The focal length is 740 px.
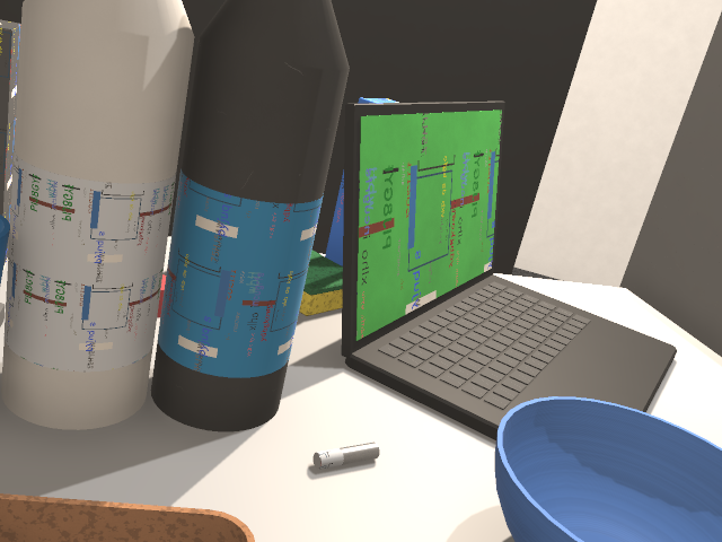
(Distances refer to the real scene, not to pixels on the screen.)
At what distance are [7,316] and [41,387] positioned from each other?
4.6 centimetres

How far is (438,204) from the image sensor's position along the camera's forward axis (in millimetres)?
688

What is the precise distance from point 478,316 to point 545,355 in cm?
8.0

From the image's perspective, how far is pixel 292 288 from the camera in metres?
0.457

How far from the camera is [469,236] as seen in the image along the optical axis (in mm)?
768

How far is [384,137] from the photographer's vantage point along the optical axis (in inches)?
22.88

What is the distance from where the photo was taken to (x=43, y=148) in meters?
0.382

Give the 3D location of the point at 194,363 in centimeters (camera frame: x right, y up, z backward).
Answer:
(-10.2, -5.6, -45.4)

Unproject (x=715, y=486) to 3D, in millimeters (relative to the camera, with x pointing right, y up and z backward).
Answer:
(215, -130, -449)

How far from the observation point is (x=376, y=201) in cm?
58.5

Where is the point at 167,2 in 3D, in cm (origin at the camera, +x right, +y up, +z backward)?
(-10.0, 13.8, -38.1)

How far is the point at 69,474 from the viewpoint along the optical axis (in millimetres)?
404

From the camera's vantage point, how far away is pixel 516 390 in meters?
0.588

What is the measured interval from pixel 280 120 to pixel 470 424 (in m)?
0.268

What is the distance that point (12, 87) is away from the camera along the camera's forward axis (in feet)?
1.831

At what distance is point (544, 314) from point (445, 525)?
37.2 centimetres

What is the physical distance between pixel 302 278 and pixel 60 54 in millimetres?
188
